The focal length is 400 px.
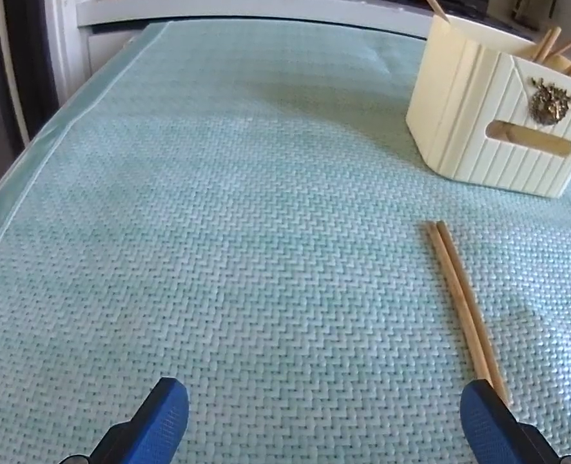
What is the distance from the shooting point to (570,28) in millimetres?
844

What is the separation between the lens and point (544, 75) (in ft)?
0.794

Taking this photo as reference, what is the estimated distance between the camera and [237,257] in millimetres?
237

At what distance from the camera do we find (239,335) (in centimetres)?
19.8

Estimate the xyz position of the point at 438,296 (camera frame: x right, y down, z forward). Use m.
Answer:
(0.092, 0.038, 0.225)

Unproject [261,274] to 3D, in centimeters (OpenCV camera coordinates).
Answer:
(-1.4, 2.4, 22.8)

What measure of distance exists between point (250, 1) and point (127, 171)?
508 millimetres

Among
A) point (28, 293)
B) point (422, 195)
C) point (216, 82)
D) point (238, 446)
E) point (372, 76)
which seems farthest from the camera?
point (372, 76)

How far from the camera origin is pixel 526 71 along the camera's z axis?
0.800ft

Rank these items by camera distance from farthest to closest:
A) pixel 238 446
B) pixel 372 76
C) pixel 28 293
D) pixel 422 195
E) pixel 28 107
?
pixel 28 107
pixel 372 76
pixel 422 195
pixel 28 293
pixel 238 446

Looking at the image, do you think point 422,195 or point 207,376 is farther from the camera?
point 422,195

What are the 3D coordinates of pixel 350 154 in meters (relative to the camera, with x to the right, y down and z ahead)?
(0.055, -0.067, 0.335)

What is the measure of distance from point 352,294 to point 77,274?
165 millimetres

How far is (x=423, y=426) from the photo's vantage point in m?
0.163

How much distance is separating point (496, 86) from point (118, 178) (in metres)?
0.295

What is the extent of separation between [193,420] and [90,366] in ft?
0.201

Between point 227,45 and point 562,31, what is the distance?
102.7cm

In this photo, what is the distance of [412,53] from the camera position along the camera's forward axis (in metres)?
0.604

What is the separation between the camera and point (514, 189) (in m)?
0.320

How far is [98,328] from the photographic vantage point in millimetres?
192

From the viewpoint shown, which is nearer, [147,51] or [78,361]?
[78,361]

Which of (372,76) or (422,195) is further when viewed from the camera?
(372,76)

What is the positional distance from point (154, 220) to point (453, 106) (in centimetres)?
23.8
